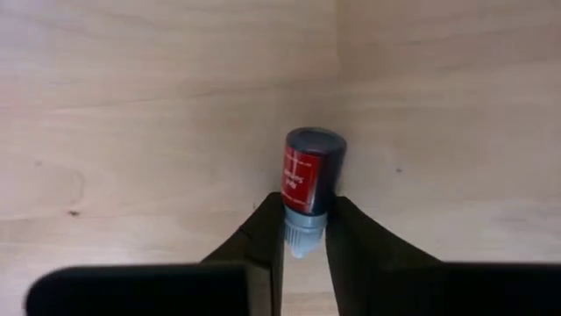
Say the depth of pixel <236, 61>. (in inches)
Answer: 3.3 in
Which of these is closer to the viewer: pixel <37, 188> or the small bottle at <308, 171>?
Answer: The small bottle at <308, 171>
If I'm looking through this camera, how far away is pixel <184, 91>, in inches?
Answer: 3.5 in
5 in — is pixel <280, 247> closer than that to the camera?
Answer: Yes
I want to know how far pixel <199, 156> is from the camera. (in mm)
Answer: 97 mm
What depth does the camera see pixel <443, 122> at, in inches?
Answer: 3.4 in
